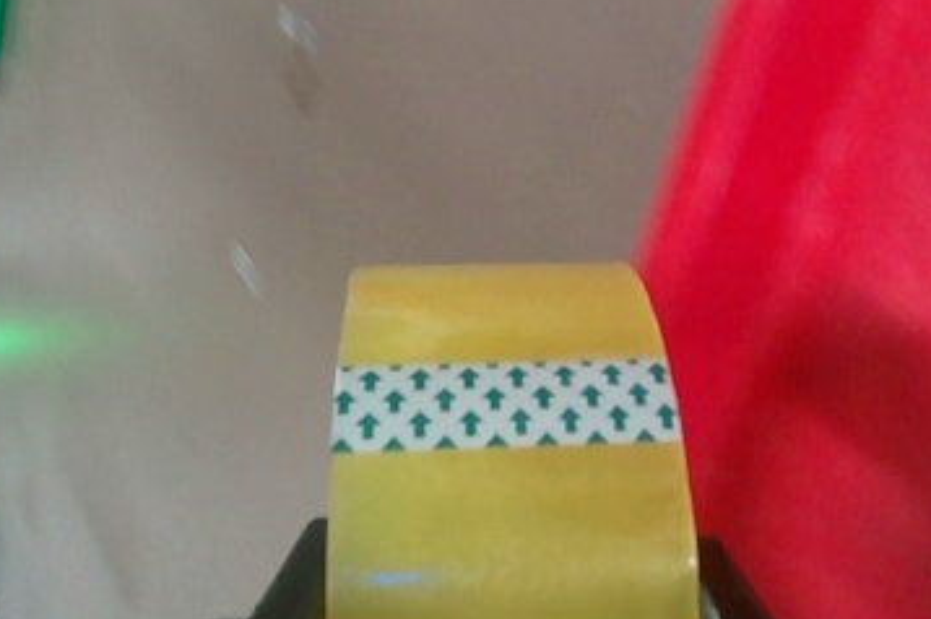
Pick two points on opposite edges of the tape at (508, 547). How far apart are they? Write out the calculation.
Physical span ≈ 4.8 cm
Edge pixels: (328, 548), (695, 548)
Span in the image = 695 - 328 = 367 px
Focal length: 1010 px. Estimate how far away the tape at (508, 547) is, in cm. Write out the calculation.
Distance from the camera = focal length * physical span / span in the image = 1010 * 4.8 / 367 = 13.2 cm
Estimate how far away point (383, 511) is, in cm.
13.3
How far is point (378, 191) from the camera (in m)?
0.422
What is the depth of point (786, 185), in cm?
25.9
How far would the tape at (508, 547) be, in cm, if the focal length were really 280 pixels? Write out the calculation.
Distance from the camera = focal length * physical span / span in the image = 280 * 4.8 / 367 = 3.7 cm
